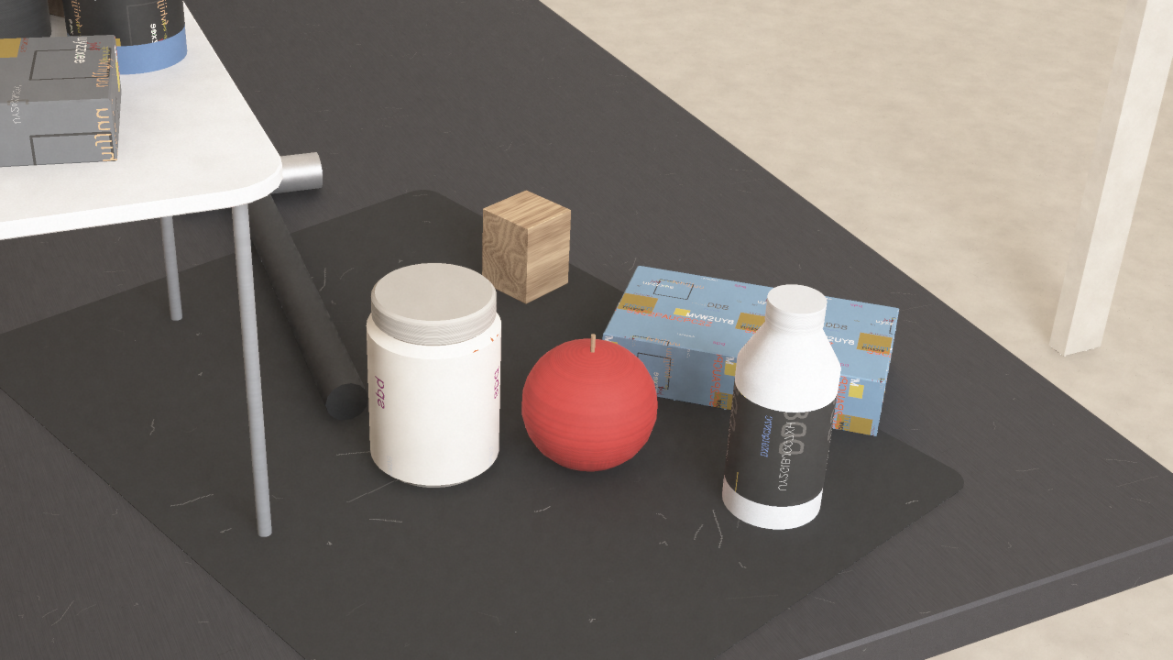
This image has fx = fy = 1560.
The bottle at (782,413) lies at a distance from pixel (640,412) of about 8.3 cm.
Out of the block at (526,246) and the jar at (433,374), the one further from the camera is the block.
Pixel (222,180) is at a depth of 68.5 cm.
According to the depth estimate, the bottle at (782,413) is 79.3 cm from the camera.
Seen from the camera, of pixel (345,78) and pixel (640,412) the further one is pixel (345,78).
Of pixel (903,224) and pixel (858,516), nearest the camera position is pixel (858,516).
